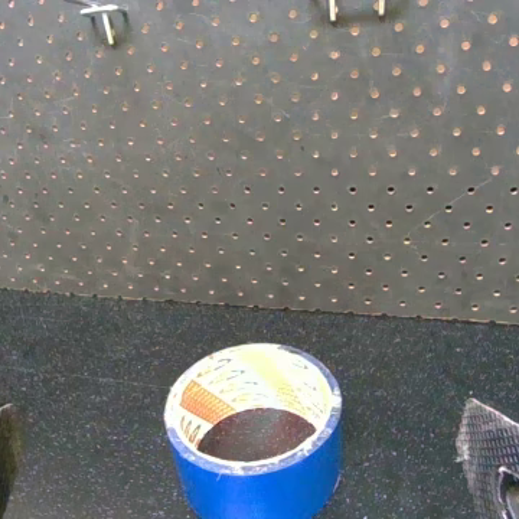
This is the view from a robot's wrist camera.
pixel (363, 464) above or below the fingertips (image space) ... below
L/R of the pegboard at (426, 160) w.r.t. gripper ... right
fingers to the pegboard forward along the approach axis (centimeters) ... 25
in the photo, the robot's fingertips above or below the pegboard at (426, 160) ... below
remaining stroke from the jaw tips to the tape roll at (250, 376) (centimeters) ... 13
